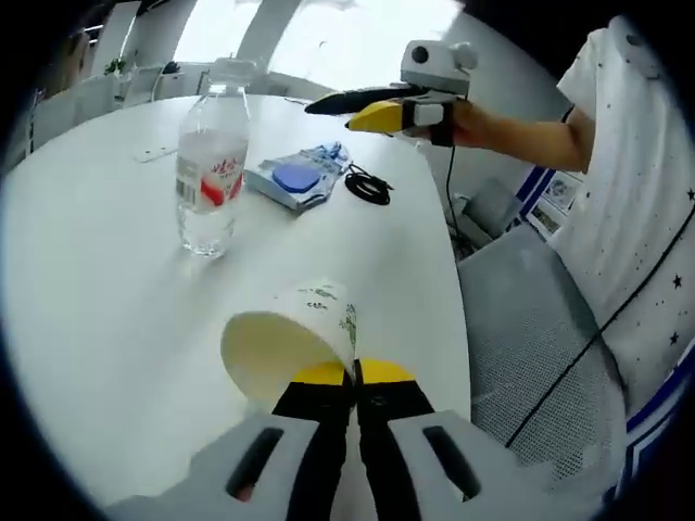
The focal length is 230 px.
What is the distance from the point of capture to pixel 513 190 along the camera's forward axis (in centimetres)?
200.1

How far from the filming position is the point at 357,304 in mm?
237

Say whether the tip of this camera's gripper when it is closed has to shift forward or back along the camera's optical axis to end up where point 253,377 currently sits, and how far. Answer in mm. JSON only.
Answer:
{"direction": "back", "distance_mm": 29}

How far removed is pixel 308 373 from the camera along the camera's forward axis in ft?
0.273

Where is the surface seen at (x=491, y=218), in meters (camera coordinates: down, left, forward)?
(-0.371, -1.308, 1.875)

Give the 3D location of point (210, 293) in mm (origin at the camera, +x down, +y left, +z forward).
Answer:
(31, 126, 170)

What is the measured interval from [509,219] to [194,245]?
2.352 m

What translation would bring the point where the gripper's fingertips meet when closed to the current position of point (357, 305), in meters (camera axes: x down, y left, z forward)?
(0.000, -0.006, 0.112)

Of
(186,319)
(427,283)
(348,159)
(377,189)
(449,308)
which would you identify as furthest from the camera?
(348,159)

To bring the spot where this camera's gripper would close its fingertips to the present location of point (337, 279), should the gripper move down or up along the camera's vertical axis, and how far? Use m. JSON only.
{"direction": "up", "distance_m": 0.026}

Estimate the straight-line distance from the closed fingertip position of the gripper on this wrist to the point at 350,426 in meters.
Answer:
0.079

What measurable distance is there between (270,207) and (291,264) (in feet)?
0.344

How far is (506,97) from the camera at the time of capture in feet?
5.114

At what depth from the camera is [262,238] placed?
9.70 inches

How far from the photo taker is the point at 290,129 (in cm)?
63.5

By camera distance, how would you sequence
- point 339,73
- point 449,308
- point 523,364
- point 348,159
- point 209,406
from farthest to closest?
point 339,73, point 348,159, point 449,308, point 523,364, point 209,406

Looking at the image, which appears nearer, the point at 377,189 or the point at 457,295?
the point at 457,295

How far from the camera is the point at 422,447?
0.140 ft

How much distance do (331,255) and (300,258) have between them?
43 millimetres

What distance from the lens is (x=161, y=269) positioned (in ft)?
0.515

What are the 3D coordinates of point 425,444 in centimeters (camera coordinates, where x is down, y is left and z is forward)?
(4.9, -1.9, 4.3)

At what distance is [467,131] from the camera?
233 millimetres

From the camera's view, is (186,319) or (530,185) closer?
(186,319)

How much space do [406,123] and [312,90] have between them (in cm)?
267.5

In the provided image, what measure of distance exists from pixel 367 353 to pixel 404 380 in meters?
0.127

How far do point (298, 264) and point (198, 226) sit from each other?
0.115 metres

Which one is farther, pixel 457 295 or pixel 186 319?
pixel 457 295
